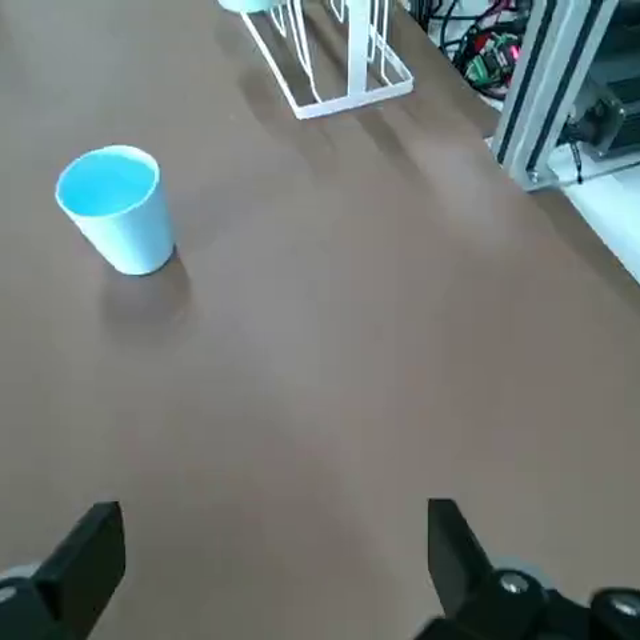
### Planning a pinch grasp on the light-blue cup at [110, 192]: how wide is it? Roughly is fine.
0.07 meters

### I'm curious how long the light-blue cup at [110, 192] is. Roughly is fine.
0.10 meters

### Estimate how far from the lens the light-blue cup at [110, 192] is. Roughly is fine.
0.43 meters

